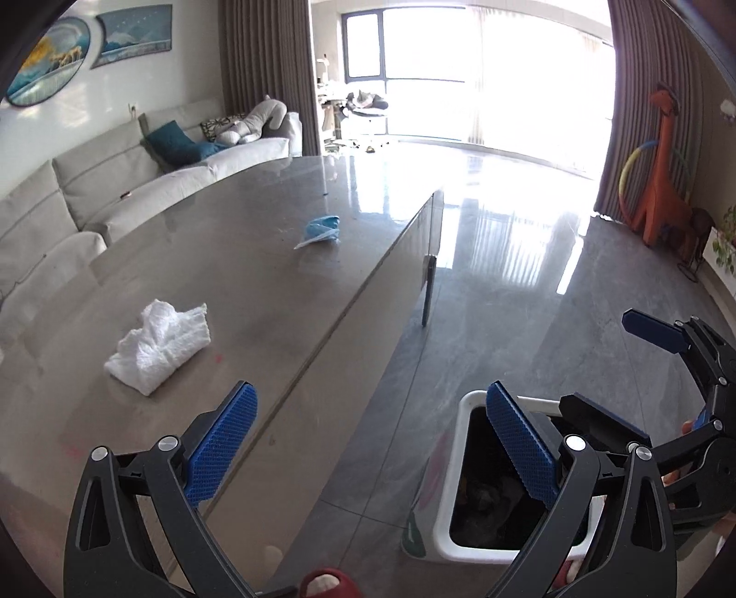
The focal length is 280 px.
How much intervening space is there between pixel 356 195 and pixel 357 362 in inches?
12.32

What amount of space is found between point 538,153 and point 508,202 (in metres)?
2.096

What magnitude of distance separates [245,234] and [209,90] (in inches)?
100.01

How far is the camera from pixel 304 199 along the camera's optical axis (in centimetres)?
48.1

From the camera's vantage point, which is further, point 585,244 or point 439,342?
point 585,244

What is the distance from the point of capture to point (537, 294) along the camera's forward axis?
88.3cm

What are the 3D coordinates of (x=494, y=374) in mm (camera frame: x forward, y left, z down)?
(648, -317, 169)

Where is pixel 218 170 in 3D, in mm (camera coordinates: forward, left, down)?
(1275, 827, -754)

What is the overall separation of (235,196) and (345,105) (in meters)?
3.110

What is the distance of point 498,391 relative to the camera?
9.5 centimetres

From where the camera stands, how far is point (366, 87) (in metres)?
3.027

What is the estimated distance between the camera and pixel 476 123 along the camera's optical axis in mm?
2842

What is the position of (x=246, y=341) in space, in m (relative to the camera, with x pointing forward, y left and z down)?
(0.225, 0.104, 0.029)

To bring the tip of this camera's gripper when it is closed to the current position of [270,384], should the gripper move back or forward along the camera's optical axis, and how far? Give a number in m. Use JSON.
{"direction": "forward", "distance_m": 0.062}

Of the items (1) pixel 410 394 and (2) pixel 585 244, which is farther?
(2) pixel 585 244

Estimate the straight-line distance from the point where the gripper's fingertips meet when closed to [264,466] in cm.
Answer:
11.5

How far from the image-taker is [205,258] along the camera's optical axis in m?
0.342

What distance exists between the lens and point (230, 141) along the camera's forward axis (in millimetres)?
1475

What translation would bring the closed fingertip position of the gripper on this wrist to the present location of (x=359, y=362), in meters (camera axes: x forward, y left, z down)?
(0.184, 0.010, 0.027)

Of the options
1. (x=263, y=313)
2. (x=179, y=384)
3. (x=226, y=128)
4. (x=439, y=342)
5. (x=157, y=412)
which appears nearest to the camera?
(x=157, y=412)

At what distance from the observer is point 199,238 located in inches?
15.56

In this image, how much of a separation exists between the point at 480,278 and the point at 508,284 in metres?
0.106

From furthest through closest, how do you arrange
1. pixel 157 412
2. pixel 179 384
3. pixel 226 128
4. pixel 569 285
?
pixel 226 128 > pixel 569 285 > pixel 179 384 > pixel 157 412

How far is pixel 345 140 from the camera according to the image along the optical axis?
3226mm

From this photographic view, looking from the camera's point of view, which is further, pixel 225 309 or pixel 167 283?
pixel 167 283

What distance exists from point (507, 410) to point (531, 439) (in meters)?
0.019

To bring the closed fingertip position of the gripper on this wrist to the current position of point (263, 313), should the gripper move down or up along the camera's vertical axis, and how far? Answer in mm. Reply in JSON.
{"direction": "up", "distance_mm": 29}
